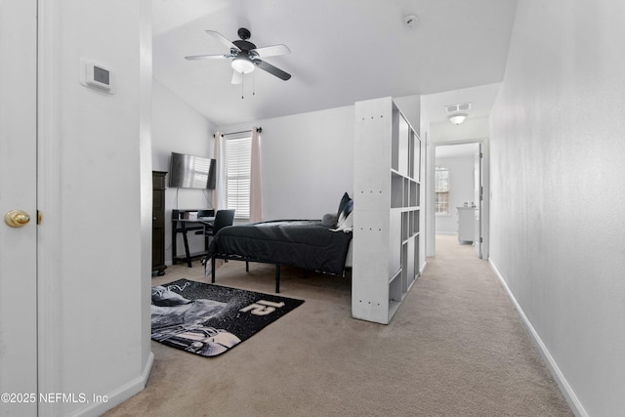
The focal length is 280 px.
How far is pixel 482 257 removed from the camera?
5.04m

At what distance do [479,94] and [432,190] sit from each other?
6.02ft

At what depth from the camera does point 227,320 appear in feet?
7.51

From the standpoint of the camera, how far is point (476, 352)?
1.83 metres

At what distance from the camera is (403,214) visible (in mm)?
2857

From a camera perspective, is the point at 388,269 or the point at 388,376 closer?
the point at 388,376

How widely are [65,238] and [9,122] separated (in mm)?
462

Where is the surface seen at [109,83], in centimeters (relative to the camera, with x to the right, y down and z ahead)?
(-92, -57, 129)

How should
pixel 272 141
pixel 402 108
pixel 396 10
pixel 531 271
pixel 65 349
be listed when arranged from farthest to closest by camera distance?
pixel 272 141, pixel 402 108, pixel 396 10, pixel 531 271, pixel 65 349

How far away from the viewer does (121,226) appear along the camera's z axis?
136 centimetres

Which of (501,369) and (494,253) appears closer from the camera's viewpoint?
(501,369)

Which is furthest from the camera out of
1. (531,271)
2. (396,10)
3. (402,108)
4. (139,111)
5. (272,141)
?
(272,141)

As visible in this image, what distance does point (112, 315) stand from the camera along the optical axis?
132cm

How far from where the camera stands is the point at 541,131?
1.83 meters

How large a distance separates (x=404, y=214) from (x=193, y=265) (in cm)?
334

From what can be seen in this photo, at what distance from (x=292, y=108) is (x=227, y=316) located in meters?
3.65

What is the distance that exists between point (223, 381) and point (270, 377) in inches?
9.6

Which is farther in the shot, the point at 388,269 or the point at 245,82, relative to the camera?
the point at 245,82

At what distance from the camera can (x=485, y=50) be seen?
10.5ft

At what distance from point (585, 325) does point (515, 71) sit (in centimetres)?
248

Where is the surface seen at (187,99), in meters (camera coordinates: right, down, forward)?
(-2.17, -1.89, 4.91)

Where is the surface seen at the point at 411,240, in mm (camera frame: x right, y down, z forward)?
(1166, 379, 3346)

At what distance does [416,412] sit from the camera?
1.27 metres
